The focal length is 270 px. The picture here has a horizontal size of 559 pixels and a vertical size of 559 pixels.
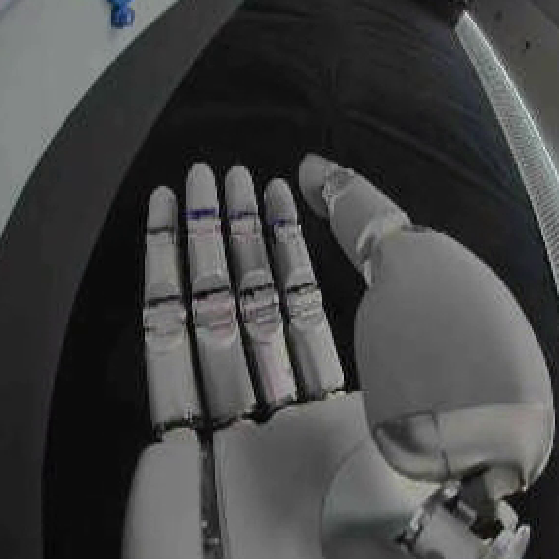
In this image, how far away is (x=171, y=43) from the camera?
329 millimetres

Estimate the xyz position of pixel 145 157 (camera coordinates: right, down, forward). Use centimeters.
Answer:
(-20.4, -13.5, 35.2)

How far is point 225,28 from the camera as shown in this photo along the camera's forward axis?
20.10 inches

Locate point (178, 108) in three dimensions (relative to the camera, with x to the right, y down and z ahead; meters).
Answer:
(-0.181, -0.221, 0.397)

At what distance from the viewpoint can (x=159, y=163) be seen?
0.358m

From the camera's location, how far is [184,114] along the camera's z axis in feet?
1.307

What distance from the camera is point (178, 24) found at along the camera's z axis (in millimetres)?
325

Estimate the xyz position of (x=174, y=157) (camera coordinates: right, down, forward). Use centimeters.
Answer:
(-16.3, -14.0, 36.9)

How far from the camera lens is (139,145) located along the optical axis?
13.80 inches

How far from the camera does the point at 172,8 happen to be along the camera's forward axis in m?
0.287

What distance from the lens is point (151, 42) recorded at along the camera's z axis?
0.278 metres

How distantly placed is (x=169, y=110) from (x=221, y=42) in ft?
0.732

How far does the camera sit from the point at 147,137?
0.363 m
